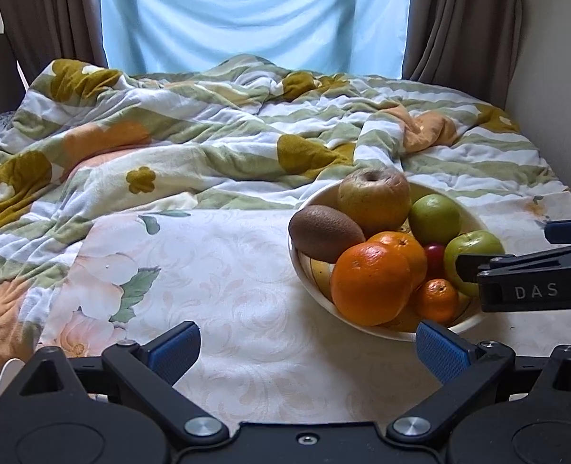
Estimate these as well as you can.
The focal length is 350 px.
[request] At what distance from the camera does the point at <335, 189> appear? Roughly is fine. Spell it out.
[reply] thirty-five centimetres
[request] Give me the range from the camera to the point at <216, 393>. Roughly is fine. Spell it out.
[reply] twenty-three centimetres
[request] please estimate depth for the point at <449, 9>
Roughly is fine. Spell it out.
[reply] one hundred two centimetres
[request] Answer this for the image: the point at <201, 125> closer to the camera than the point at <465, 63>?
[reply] yes
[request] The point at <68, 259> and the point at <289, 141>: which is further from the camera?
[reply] the point at <289, 141>
